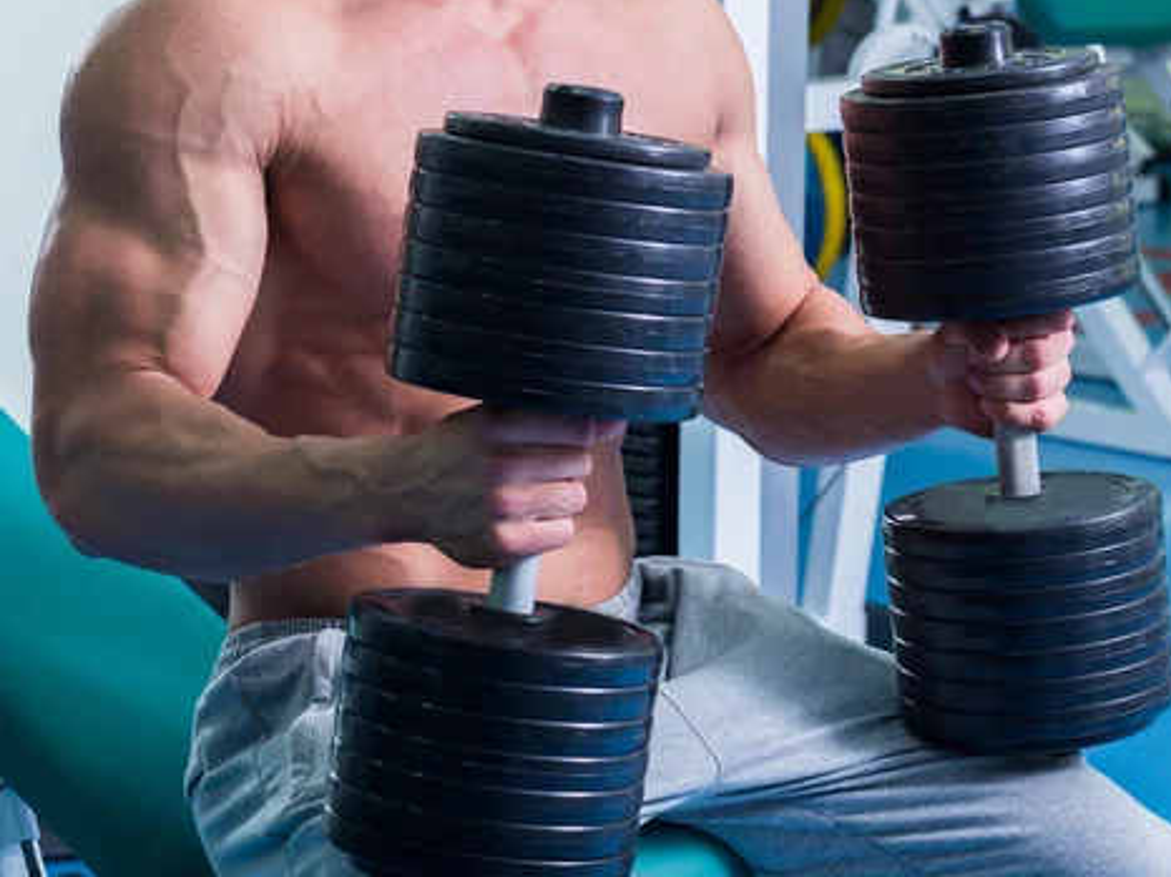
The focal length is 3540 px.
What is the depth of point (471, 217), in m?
2.524
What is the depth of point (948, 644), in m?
2.948
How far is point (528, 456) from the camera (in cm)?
255.0
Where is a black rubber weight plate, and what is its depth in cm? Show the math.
Pixel: (546, 355)
Edge pixels: (393, 332), (699, 375)
Span in pixels = √((699 - 393)² + (375 - 332)²) = 309 px
Physical span ≈ 22.0 cm
Depth = focal length × physical span / span in pixels = 3540 × 22.0 / 309 = 252.0 cm
